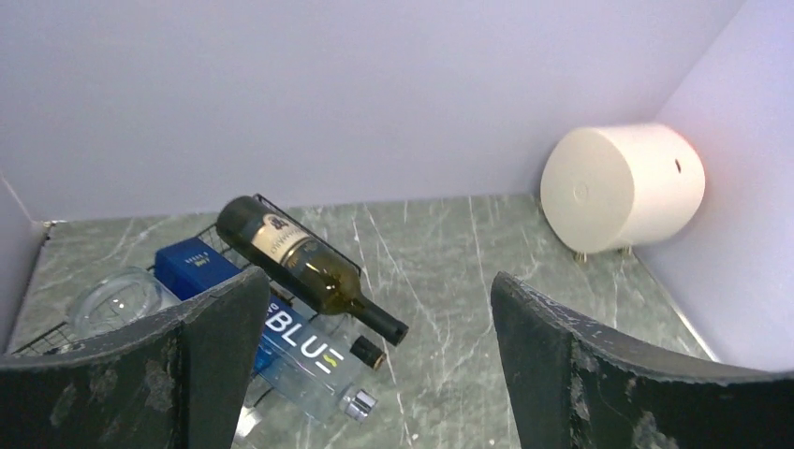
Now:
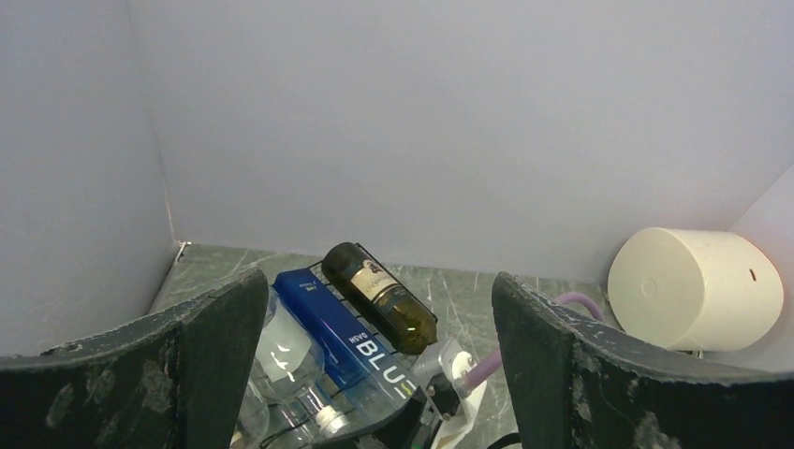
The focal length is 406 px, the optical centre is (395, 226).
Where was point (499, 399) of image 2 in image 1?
[441, 334]
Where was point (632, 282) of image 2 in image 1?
[564, 188]
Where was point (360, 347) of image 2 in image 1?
[270, 323]
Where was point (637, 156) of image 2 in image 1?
[561, 49]
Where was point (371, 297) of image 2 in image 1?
[278, 259]
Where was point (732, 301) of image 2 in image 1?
[660, 196]
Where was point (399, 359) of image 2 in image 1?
[319, 325]
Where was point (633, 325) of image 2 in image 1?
[567, 232]
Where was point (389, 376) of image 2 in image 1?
[307, 350]
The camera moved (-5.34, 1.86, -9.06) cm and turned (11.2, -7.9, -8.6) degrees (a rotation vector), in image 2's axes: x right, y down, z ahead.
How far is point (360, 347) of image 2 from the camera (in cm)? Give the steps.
Match in image 1: (270, 323)
Lens distortion: small
Without the rotation = (270, 323) rotated by (-11.2, 7.9, 8.6) degrees = (304, 390)
Shift in x = 304 - 360 = -56 px
Pixels from centre = 304 - 395 = -91 px
Depth = (focal length * move right - pixels from centre * move ahead) / shift = (406 * (-5.34) - (-91) * (-9.06)) / (-56) = (-2168.04 - 824.46) / (-56) = -2992.5 / (-56) = 53.4 cm
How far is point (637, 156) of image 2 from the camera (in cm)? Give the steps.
Match in image 1: (561, 49)
Lens distortion: small
Without the rotation = (561, 49) rotated by (-11.2, 7.9, 8.6) degrees = (638, 158)
Shift in y = 158 - 156 = 2 px, too small to triangulate
Estimated depth ~ 76.3 cm
